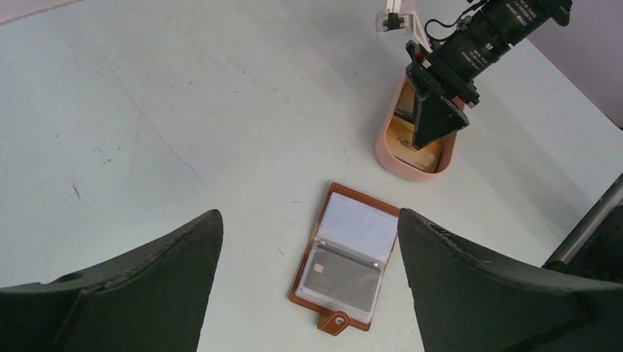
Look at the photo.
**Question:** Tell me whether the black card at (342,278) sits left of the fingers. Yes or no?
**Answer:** No

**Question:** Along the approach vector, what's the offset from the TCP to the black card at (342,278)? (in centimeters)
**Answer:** 7 centimeters

